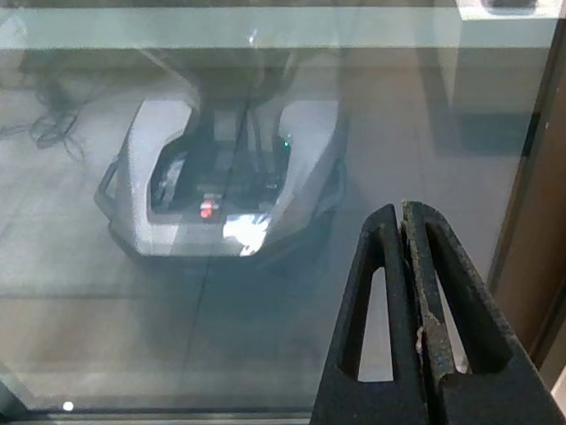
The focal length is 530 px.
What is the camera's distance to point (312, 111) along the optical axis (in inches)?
24.80

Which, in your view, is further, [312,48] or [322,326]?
[322,326]

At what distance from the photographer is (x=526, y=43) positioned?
53.8 centimetres

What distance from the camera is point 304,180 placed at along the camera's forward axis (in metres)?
0.70

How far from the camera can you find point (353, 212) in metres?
0.73

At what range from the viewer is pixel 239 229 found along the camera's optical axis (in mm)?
777

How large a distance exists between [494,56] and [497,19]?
42mm

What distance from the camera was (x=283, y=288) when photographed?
0.87m

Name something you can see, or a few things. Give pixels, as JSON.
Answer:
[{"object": "door glass", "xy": [80, 265]}]

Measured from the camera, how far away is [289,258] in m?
0.81

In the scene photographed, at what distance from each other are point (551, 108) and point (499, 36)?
0.09 metres

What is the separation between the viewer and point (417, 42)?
1.826 ft

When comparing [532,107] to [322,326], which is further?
[322,326]

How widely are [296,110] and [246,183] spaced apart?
0.13 metres

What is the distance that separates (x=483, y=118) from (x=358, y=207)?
0.20m

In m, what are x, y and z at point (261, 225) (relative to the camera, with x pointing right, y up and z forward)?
(-0.027, -0.020, 0.768)

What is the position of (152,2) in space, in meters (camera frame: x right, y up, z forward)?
(-0.125, 0.205, 0.558)
